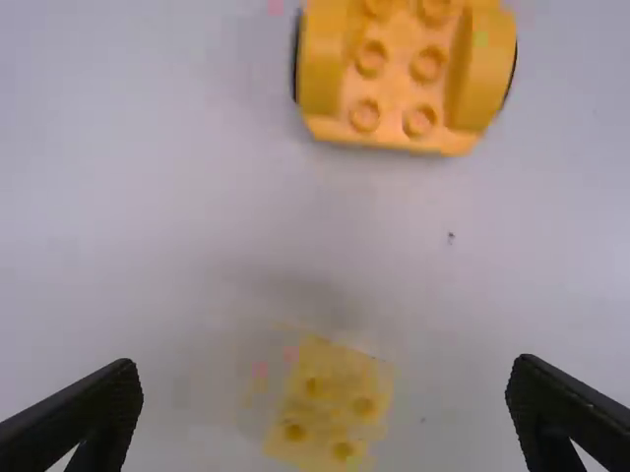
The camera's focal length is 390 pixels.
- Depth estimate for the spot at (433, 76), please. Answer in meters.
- Close to 0.105m.
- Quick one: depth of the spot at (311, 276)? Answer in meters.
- Looks like 0.136m.
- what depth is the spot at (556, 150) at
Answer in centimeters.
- It's roughly 12.8cm from the lens.
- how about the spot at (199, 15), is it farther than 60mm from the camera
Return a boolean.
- true
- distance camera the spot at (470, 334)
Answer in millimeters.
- The camera is 136mm from the spot at (470, 334).
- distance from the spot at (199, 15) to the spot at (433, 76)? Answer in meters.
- roughly 0.080m
